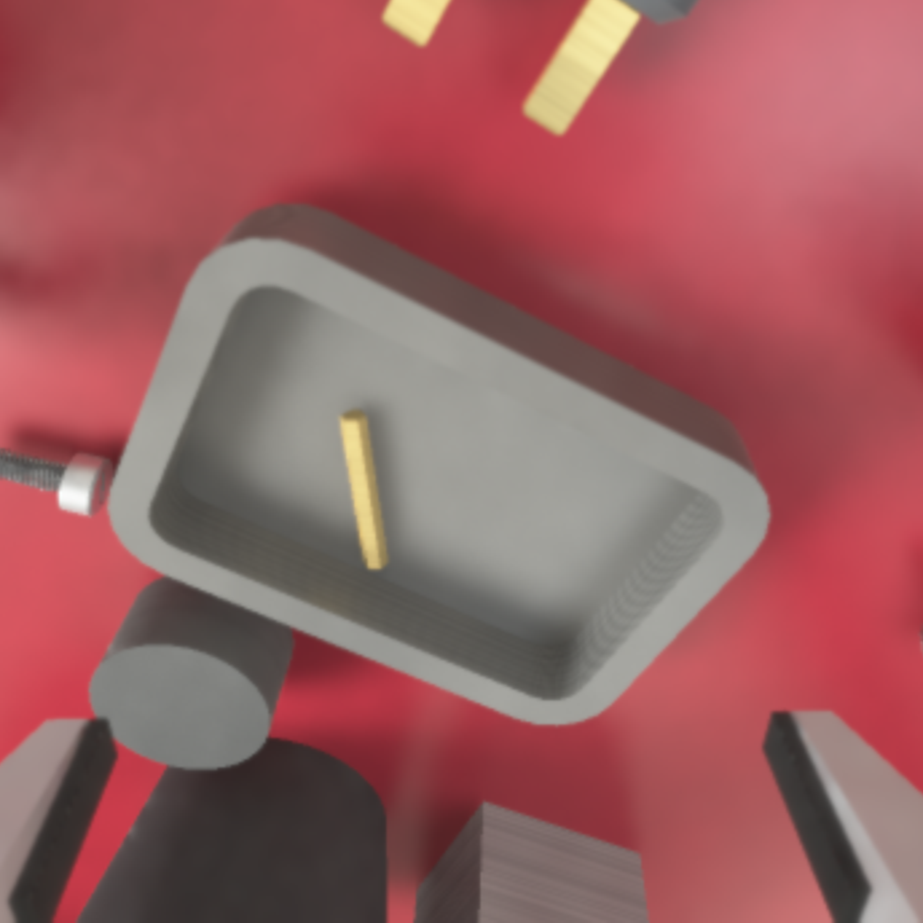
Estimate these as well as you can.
- What's the distance between the gripper's fingertips and the cylinder at 191,677, in centimetres?
= 8
- To center the gripper on the driver bit at 363,486, go left or right?
= left
- How big is the sideways gap from the hand to the bolt at 49,473, and which way, in centimetres? Positive means right.
= -7
